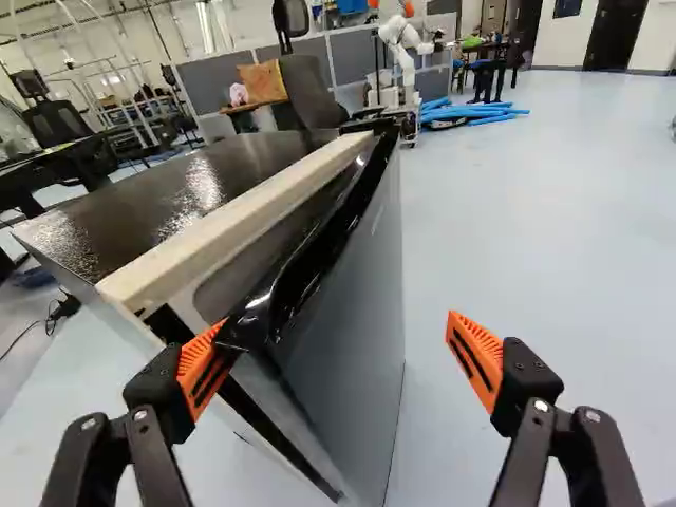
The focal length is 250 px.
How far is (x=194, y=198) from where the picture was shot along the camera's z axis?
29.1cm

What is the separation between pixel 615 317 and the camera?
3.111 ft

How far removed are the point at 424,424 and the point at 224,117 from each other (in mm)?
3465

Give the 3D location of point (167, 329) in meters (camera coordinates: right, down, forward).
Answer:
(-0.143, 0.051, 0.197)

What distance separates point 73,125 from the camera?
5.927 ft

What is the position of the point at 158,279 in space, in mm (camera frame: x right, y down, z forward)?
(-138, 11, 182)

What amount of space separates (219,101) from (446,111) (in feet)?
9.234

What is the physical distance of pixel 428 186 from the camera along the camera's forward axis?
2093 mm

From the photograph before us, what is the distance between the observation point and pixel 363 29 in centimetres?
302.9

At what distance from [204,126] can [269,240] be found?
11.364 ft

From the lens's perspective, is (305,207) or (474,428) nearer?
(305,207)

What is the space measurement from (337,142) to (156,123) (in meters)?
5.980

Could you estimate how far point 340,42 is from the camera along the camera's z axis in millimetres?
3021

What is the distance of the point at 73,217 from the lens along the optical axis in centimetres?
30.3

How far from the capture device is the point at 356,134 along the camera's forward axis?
425 millimetres

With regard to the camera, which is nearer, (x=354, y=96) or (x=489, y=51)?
(x=354, y=96)

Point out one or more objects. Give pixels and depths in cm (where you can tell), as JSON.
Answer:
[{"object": "loose cable", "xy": [48, 317]}, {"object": "door", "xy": [355, 317]}, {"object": "fridge", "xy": [149, 201], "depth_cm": 30.3}]

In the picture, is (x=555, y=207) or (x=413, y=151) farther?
(x=413, y=151)
